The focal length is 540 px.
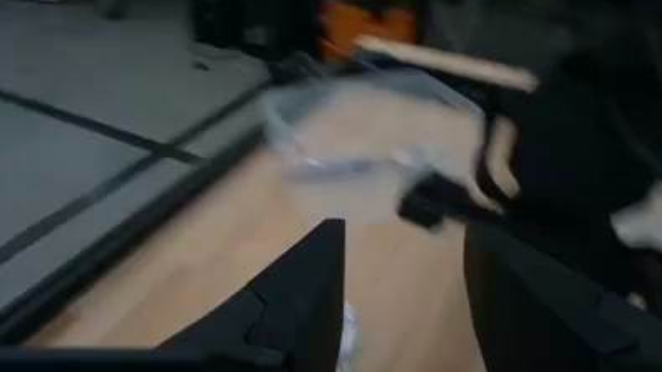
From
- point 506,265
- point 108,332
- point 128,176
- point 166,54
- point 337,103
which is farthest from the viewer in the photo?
point 166,54

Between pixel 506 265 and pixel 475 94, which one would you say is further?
pixel 475 94

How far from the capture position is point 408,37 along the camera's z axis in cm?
268.4

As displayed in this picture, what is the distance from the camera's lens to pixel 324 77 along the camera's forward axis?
718mm

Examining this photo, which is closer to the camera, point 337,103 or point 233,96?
point 337,103

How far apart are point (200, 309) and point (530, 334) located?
1.128 ft

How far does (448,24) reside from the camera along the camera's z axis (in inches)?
124.30

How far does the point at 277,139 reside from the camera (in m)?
0.58

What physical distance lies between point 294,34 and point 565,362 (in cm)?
295.0

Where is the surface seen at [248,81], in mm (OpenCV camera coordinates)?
(-407, -525, 2719)

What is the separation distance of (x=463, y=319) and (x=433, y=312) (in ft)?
0.07

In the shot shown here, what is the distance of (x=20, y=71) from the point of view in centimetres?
261.8

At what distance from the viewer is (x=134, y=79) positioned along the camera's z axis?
8.657 ft

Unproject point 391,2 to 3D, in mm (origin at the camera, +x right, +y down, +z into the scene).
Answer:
(293, -888, 2568)

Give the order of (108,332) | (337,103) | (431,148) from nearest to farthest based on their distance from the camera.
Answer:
(108,332) < (431,148) < (337,103)

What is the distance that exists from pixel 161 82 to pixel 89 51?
572mm

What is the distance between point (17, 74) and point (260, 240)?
2.63m

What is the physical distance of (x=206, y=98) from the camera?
2520 millimetres

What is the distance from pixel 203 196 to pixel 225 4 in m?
2.62

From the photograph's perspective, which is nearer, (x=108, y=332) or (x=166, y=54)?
(x=108, y=332)

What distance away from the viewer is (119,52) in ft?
9.51

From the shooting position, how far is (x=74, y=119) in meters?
2.28

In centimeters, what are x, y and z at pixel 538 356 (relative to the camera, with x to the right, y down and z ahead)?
(2.8, 2.3, 7.3)
